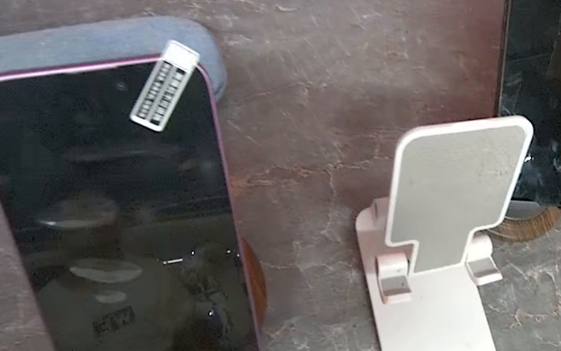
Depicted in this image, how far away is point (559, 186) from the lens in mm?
246

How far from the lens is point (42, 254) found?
0.654ft

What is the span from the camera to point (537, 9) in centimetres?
23.5

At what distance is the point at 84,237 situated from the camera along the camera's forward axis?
0.201 m

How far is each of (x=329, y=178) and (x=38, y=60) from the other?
0.552ft

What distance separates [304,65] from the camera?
35.4 cm

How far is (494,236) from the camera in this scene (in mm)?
296

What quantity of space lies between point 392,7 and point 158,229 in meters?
0.263

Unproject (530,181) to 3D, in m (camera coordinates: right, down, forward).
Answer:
(0.139, 0.004, 0.246)

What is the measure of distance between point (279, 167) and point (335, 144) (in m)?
0.040

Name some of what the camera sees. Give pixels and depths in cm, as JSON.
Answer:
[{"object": "purple-edged phone", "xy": [115, 244], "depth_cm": 20.4}, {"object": "empty white stand", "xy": [440, 253], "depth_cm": 24.3}]

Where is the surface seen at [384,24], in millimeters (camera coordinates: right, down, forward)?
(82, -111, 371)

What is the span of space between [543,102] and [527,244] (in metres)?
0.102

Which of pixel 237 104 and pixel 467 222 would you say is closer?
pixel 467 222

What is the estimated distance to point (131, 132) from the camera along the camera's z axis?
19.2cm

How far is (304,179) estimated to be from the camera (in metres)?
0.317

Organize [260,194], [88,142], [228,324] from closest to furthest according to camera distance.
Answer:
[88,142], [228,324], [260,194]

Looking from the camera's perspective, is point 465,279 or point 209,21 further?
point 209,21
